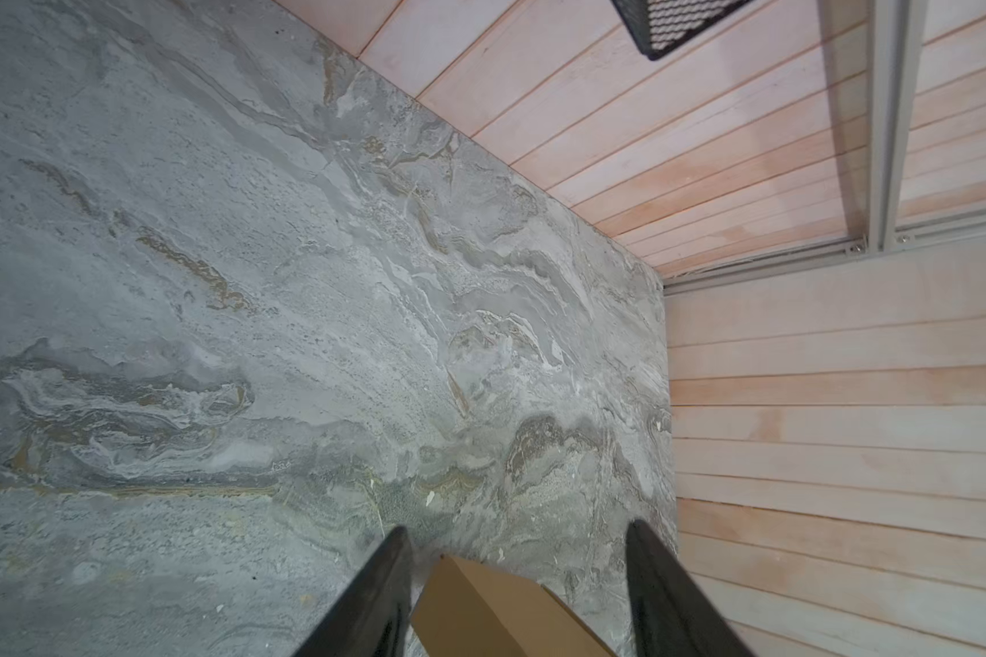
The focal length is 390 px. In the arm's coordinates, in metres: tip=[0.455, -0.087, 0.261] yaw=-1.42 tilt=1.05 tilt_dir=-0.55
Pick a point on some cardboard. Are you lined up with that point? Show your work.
Cardboard: at (490, 612)
Where the gripper would land if lowered straight down: (240, 471)
Gap right in the picture ≈ 0.134 m
Gap up in the picture ≈ -0.089 m
Picture right, in the arm's axes = (cos(yaw), sin(yaw)) = (cos(-1.42), sin(-1.42)) = (0.150, -0.989)
Picture up, in the arm's axes = (-sin(yaw), cos(yaw)) = (0.989, 0.150)
Move = gap right × picture right + gap up × picture up = 0.134 × (0.150, -0.989) + (-0.089) × (0.989, 0.150) = (-0.068, -0.146) m
New position = tip + move = (0.455, -0.087) + (-0.068, -0.146) = (0.387, -0.233) m
Distance to move = √((-0.068)² + (-0.146)²) = 0.161 m
Lined up (within 0.02 m)? 0.161 ≥ 0.02, so no
